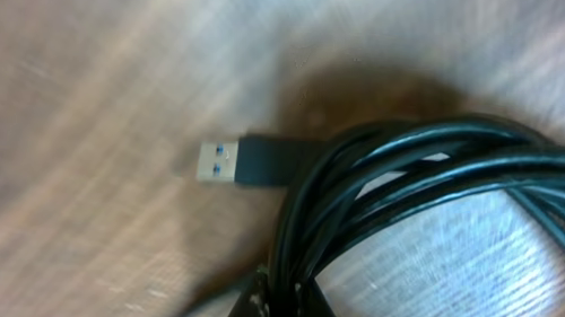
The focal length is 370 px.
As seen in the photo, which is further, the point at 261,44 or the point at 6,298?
the point at 6,298

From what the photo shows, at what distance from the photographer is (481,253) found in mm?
112

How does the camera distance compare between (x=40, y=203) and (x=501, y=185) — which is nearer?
(x=501, y=185)

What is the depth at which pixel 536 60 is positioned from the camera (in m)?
0.094

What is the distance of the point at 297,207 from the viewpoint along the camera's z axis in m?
0.099

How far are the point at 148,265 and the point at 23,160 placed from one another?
0.056m

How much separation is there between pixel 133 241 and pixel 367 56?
99mm

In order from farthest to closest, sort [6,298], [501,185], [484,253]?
1. [6,298]
2. [484,253]
3. [501,185]

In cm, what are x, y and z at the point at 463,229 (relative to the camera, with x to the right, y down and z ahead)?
(5.6, 2.2, 11.0)

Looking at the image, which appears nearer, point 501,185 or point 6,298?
point 501,185

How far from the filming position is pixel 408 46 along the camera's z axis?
9.7cm

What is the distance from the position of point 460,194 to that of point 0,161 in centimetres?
14.7

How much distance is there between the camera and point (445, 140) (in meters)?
0.093

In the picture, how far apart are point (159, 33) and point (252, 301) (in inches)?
3.07

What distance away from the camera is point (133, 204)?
125 millimetres

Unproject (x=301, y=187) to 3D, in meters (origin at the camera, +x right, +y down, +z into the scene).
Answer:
(0.005, 0.008, 0.099)

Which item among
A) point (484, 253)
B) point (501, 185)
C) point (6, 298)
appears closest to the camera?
point (501, 185)

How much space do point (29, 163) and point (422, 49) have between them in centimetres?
13.0

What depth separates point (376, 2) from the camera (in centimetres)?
9.6

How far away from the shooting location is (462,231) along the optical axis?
0.111 meters

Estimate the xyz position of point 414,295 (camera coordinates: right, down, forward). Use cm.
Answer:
(4.4, 4.5, 12.0)

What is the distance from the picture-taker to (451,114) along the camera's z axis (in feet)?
0.331
